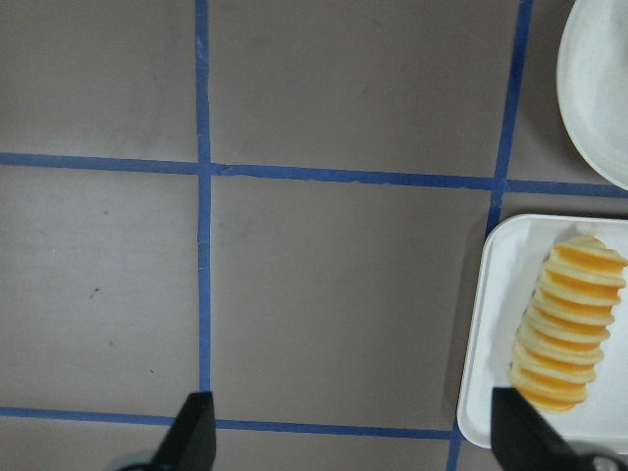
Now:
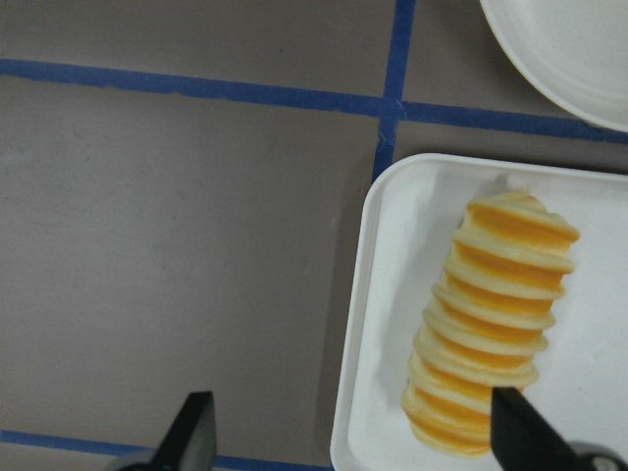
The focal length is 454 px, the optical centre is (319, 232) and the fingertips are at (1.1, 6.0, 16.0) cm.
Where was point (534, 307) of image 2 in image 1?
[601, 311]
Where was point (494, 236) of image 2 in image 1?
[575, 267]
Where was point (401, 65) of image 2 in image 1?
[506, 157]
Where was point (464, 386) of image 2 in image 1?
[557, 364]
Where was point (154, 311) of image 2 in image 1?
[330, 329]
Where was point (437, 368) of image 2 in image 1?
[538, 354]
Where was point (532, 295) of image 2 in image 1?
[601, 303]
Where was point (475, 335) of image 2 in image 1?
[564, 330]
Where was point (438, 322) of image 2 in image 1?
[537, 323]
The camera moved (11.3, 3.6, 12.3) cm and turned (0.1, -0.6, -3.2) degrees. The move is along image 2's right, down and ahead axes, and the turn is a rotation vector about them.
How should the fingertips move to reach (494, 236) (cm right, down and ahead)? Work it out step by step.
Match in image 1: (575, 267)
Lens distortion: small
With the camera's turn undone = (575, 267) rotated by (-0.1, 0.6, 3.2) degrees = (579, 282)
Shift in x = 579 − 494 = 85 px
Pixels from centre = 579 − 319 = 260 px
Depth = (focal length × move right − pixels from centre × move ahead) / shift = (454 × 11.3 − 260 × 12.3) / 85 = (5130.2 − 3198) / 85 = 1932.2 / 85 = 22.7 cm
Right of the camera = (x − centre x) × depth / focal length = (494 − 319) × 22.7 / 454 = 8.8 cm
Down from the camera = (y − centre y) × depth / focal length = (236 − 232) × 22.7 / 454 = 0.2 cm
From the fingertips = (right, down, depth) − fingertips = (8.8, 0.2, 22.7) − (1.1, 6.0, 16.0) = (7.7, -5.8, 6.7) cm
Between the fingers? no
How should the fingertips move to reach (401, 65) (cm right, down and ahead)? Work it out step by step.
Match in image 1: (506, 157)
Lens distortion: small
With the camera's turn undone = (506, 157) rotated by (-0.1, 0.6, 3.2) degrees = (515, 168)
Shift in x = 515 − 401 = 114 px
Pixels from centre = 515 − 319 = 196 px
Depth = (focal length × move right − pixels from centre × move ahead) / shift = (454 × 11.3 − 196 × 12.3) / 114 = (5130.2 − 2410.8) / 114 = 2719.4 / 114 = 23.9 cm
Right of the camera = (x − centre x) × depth / focal length = (401 − 319) × 23.9 / 454 = 4.3 cm
Down from the camera = (y − centre y) × depth / focal length = (65 − 232) × 23.9 / 454 = -8.8 cm
From the fingertips = (right, down, depth) − fingertips = (4.3, -8.8, 23.9) − (1.1, 6.0, 16.0) = (3.2, -14.8, 7.9) cm
Between the fingers? no
